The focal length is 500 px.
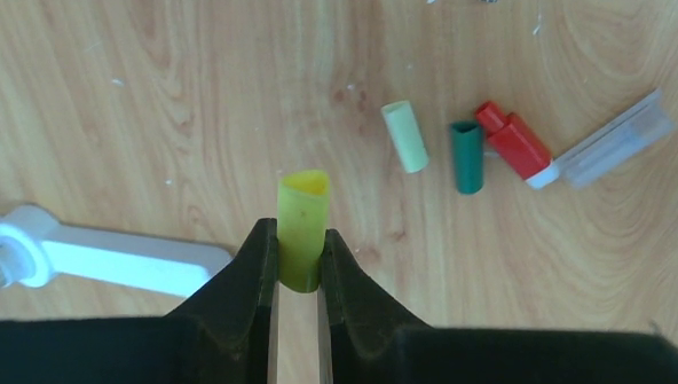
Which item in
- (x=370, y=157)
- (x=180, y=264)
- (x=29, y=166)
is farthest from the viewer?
(x=29, y=166)

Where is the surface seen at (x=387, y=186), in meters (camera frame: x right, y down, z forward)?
(0.023, -0.003, 0.241)

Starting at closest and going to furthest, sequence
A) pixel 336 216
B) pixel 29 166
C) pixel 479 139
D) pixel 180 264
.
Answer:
pixel 479 139 < pixel 336 216 < pixel 180 264 < pixel 29 166

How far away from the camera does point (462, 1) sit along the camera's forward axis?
186 millimetres

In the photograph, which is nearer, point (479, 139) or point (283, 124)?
point (479, 139)

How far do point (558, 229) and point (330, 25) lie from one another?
0.133 m

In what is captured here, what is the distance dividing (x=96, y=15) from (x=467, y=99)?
19.0 cm

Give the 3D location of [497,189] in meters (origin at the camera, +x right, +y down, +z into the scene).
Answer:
(0.069, -0.001, 0.224)

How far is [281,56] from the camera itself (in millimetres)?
223

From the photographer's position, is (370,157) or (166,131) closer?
(370,157)

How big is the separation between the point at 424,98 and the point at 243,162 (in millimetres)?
104

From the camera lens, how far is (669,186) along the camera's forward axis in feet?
0.653

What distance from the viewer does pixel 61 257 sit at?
1.099ft

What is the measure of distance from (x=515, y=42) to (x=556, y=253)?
0.099 metres

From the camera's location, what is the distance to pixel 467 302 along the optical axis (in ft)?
0.863

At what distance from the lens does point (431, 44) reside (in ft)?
0.653

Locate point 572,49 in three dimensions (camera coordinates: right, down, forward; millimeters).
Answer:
(85, -52, 184)

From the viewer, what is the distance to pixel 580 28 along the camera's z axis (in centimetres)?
17.9

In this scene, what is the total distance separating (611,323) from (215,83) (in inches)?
8.70

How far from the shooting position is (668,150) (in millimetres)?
192

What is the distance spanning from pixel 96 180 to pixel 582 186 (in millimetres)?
278

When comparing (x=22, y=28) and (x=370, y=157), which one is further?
(x=22, y=28)

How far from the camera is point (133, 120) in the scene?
0.274m
